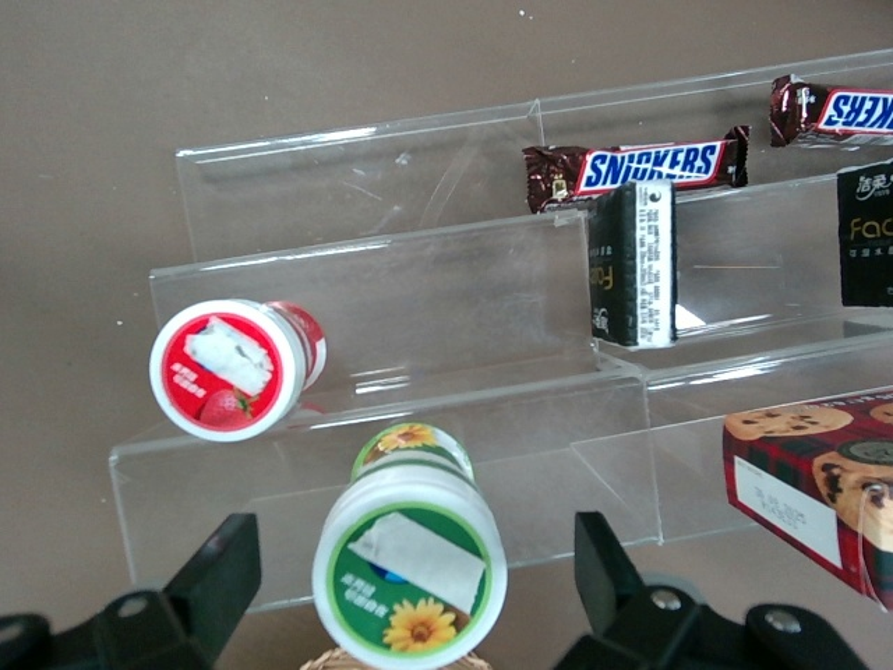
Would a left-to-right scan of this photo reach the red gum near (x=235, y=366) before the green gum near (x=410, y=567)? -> yes
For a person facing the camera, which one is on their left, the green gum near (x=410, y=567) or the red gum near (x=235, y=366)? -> the green gum
